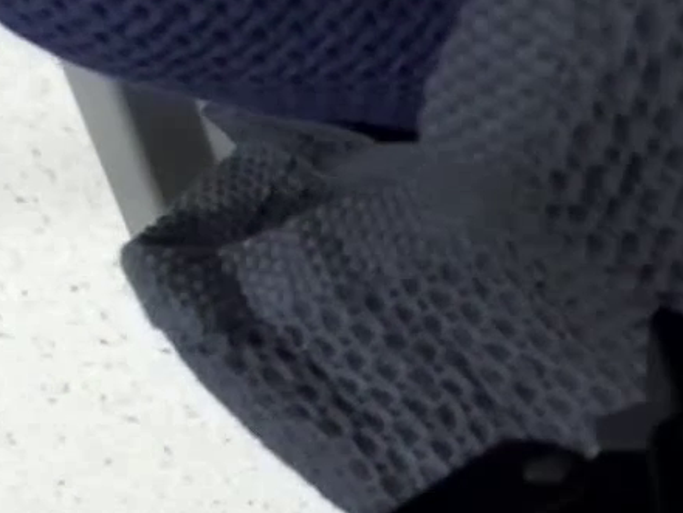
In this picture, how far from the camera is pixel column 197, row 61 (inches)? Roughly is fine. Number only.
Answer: 8
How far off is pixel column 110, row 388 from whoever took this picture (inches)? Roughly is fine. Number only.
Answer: 13
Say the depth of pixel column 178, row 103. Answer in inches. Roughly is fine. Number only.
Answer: 10
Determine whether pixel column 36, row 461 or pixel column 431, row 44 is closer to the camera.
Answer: pixel column 431, row 44
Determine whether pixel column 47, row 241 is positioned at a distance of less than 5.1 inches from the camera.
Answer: No.
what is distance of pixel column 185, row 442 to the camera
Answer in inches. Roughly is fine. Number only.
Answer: 14
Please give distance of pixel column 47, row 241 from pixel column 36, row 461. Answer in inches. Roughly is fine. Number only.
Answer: 4
